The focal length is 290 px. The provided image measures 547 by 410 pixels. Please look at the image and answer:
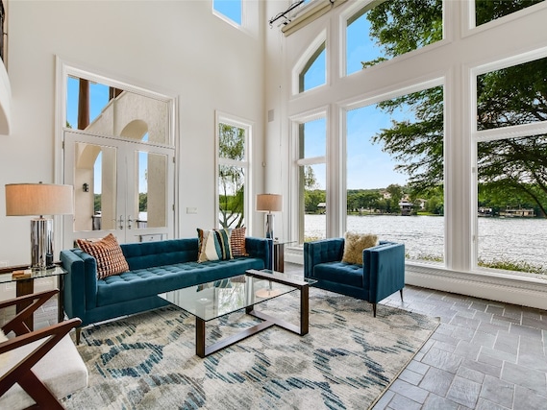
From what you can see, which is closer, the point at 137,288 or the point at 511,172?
the point at 137,288

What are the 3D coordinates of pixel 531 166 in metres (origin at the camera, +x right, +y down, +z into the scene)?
(3.16, -0.47, 3.37)

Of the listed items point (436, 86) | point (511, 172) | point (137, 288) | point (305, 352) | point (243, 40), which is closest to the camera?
point (305, 352)

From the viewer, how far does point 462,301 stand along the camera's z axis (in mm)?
3429

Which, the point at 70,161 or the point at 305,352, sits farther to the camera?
the point at 70,161

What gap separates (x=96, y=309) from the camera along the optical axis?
258 centimetres

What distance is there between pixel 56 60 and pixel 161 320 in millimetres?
3536

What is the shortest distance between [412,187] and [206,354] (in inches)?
148

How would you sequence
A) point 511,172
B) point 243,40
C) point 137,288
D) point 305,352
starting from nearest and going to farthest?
point 305,352, point 137,288, point 511,172, point 243,40

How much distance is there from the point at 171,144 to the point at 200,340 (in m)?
3.67

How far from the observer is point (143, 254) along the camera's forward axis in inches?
140

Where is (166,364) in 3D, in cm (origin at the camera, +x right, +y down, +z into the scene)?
(-77, 116, 211)

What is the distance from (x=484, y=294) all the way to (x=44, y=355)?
170 inches

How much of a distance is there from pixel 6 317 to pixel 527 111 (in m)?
6.28

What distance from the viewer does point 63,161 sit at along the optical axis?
386cm

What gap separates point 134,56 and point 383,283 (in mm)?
4814

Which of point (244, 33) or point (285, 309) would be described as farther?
point (244, 33)

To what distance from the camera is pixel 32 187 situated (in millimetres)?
2504

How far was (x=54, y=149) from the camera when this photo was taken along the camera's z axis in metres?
3.76

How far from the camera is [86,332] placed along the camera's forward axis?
265 centimetres

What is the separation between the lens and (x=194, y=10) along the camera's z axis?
522 centimetres

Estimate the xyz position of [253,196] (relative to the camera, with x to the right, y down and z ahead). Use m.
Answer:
(-0.43, -0.19, 6.29)

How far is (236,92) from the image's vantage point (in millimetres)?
5888
